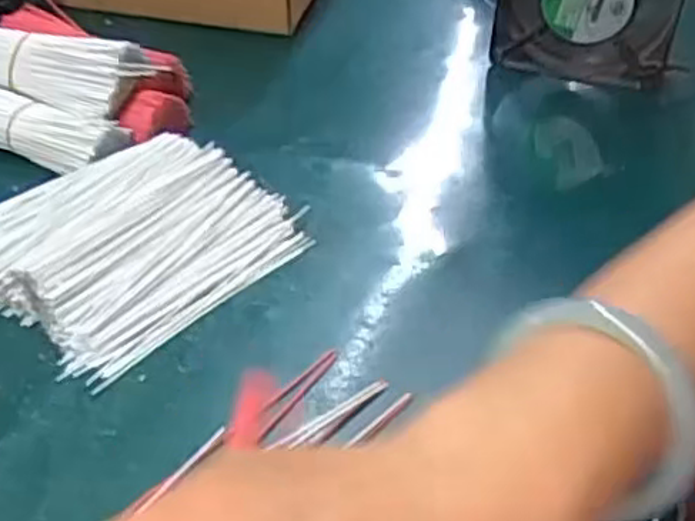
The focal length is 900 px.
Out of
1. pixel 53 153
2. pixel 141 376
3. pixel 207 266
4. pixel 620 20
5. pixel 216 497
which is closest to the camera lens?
pixel 216 497

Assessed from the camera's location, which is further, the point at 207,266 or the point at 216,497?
the point at 207,266

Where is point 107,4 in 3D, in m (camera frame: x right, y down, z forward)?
(-0.204, -0.217, 0.742)

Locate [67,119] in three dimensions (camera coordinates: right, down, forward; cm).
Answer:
(-17.3, -8.7, 54.0)

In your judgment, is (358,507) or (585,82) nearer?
(358,507)

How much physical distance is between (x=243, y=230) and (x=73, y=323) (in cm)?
11.1

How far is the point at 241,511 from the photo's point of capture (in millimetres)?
213

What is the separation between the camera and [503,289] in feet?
1.60

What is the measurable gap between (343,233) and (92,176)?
0.15 meters

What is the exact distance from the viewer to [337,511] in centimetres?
21.8

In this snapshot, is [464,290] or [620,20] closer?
[464,290]

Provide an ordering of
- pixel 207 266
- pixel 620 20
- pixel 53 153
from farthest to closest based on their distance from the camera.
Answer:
pixel 620 20
pixel 53 153
pixel 207 266

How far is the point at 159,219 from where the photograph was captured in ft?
1.60

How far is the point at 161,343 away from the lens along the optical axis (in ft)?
1.43

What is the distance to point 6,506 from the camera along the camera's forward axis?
0.35 m

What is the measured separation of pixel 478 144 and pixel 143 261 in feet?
0.77

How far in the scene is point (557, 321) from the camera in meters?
0.29

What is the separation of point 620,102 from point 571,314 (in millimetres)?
401

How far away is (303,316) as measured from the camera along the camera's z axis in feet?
1.50

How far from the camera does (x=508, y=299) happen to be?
19.16 inches

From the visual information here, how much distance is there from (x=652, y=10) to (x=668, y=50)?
31 millimetres

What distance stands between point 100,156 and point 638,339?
347mm

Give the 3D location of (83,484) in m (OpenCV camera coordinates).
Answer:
(-0.108, 0.092, 0.365)
